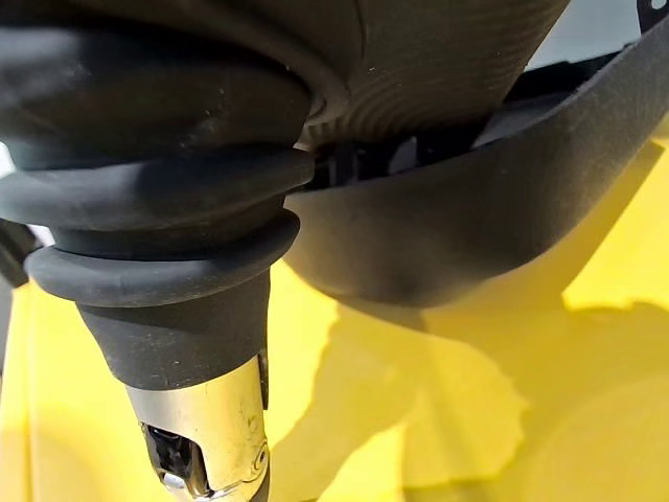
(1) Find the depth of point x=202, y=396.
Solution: Around 6.5 centimeters.
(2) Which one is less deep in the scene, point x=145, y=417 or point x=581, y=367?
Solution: Point x=145, y=417.
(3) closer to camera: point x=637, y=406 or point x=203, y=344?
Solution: Point x=203, y=344.
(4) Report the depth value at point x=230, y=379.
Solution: Around 6.6 centimeters.
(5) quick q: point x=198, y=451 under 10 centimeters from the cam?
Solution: Yes.
